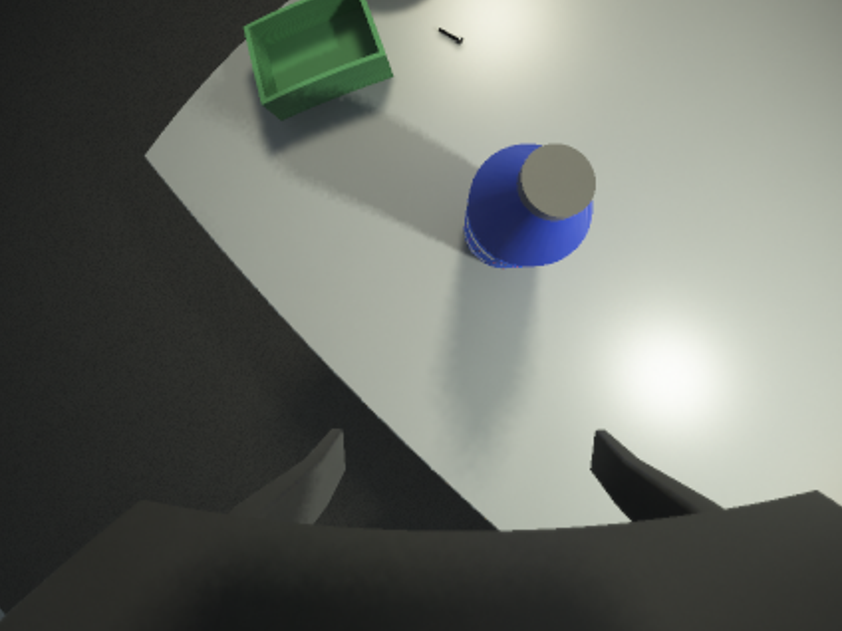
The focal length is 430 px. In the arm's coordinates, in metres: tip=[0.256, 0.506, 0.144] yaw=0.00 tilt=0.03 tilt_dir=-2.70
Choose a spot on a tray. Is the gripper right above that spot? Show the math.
Tray: pixel (314, 50)
Spot straight below the gripper: (462, 348)
Offset right in the image ≈ -0.139 m
Offset up in the image ≈ 0.281 m
Image right, in the arm's axes = (cos(yaw), sin(yaw)) = (cos(0.00), sin(0.00)) = (1.000, 0.000)
Image up, in the arm's axes = (-sin(yaw), cos(yaw)) = (0.000, 1.000)
Move = offset right × image right + offset up × image up = -0.139 × (1.000, 0.000) + 0.281 × (0.000, 1.000) = (-0.139, 0.281) m
Goal = tip + move = (0.256, 0.506) + (-0.139, 0.281) = (0.117, 0.787) m
Length of the move = √((-0.139)² + 0.281²) = 0.313 m
Lined up (within 0.02 m)? 0.313 ≥ 0.02, so no
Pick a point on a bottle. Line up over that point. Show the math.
Bottle: pixel (545, 191)
Spot straight below the gripper: (462, 348)
Offset right in the image ≈ 0.028 m
Offset up in the image ≈ 0.098 m
Image right, in the arm's axes = (cos(yaw), sin(yaw)) = (cos(0.00), sin(0.00)) = (1.000, 0.000)
Image up, in the arm's axes = (-sin(yaw), cos(yaw)) = (0.000, 1.000)
Move = offset right × image right + offset up × image up = 0.028 × (1.000, 0.000) + 0.098 × (0.000, 1.000) = (0.028, 0.098) m
Goal = tip + move = (0.256, 0.506) + (0.028, 0.098) = (0.284, 0.604) m
Length of the move = √(0.028² + 0.098²) = 0.102 m
Already lined up (within 0.02 m)? 0.102 ≥ 0.02, so no
